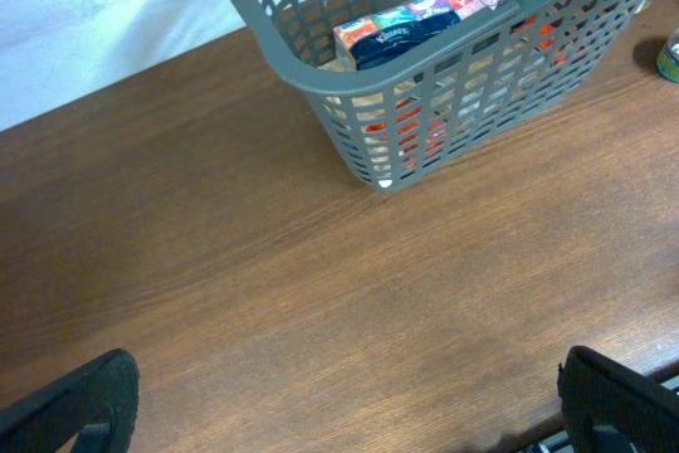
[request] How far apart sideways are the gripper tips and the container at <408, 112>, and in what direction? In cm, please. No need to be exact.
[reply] right: 4 centimeters
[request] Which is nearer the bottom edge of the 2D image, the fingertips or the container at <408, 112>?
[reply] the fingertips
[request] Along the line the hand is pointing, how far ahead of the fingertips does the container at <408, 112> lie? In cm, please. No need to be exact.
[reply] 30 centimeters
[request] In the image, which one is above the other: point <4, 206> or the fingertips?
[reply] point <4, 206>
